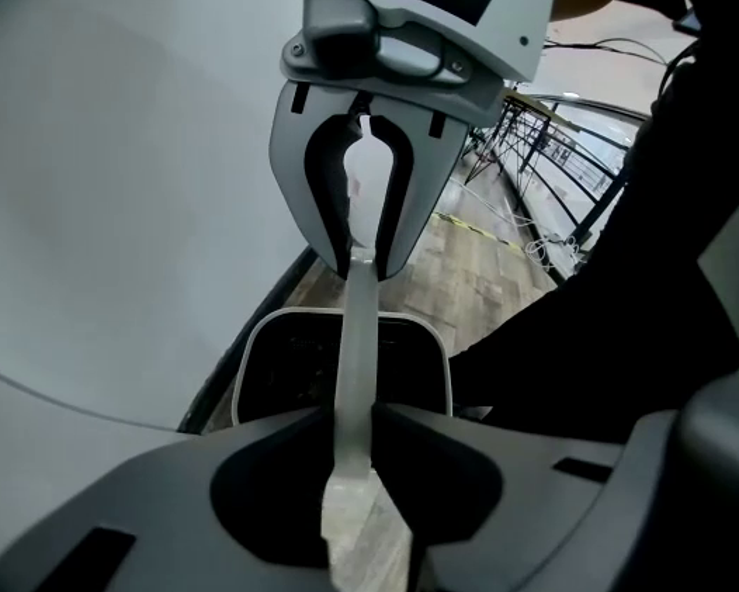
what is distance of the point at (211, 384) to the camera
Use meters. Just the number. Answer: 0.372
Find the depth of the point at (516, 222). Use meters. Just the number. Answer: 1.281
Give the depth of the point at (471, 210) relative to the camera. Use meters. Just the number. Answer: 1.215
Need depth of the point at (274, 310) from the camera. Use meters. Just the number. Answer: 0.557
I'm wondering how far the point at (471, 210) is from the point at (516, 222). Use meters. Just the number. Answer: 0.379
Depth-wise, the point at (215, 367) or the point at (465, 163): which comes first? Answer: point at (215, 367)
